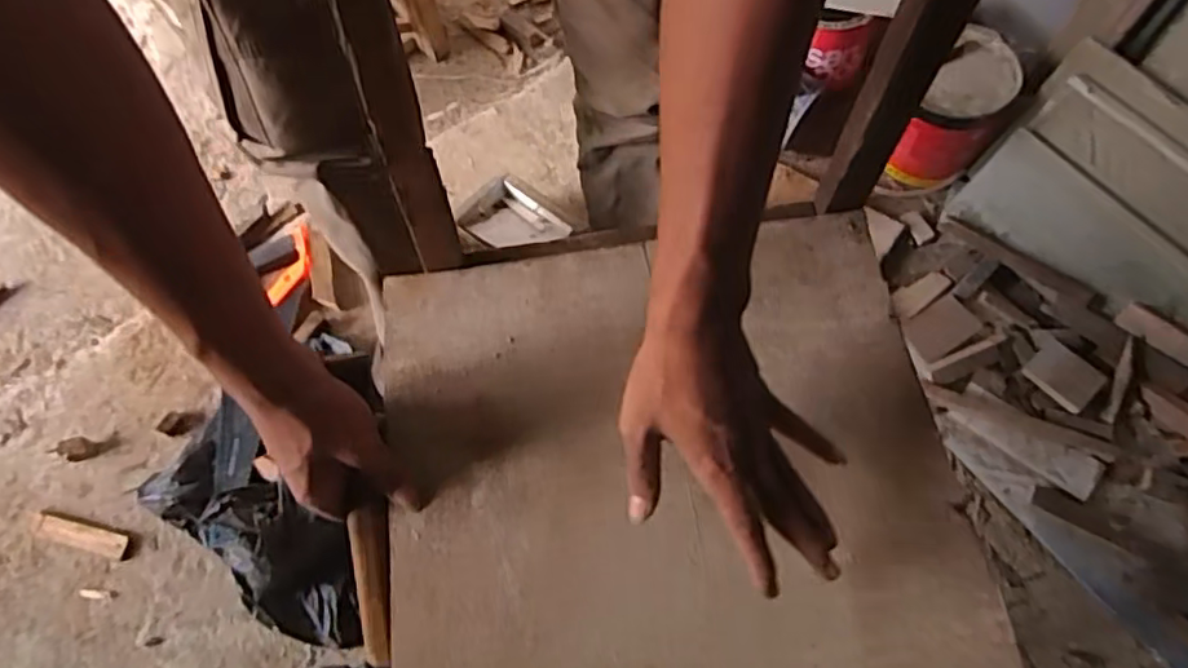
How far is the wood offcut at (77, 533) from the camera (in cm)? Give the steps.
Edges: (34, 519), (133, 550)
Actual span: about 12.5 cm
Span in pixels = sqrt((133 - 34)^2 + (550 - 519)^2) = 104 px
Focal length: about 750 px
Depth = focal length * actual span / span in pixels = 750 * 12.5 / 104 = 90.1 cm
